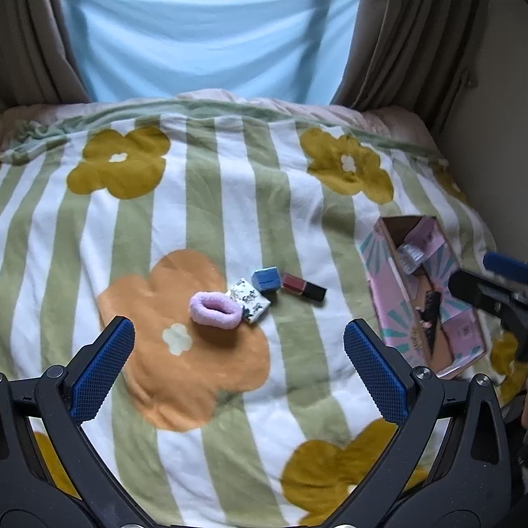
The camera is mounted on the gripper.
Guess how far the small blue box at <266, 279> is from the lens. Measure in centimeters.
around 40.7 cm
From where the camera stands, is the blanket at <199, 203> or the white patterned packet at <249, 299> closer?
the white patterned packet
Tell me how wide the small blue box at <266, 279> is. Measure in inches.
around 1.9 in
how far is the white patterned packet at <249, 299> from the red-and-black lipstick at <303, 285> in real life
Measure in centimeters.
around 10.0 cm
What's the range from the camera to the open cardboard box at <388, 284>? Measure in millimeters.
around 392 mm
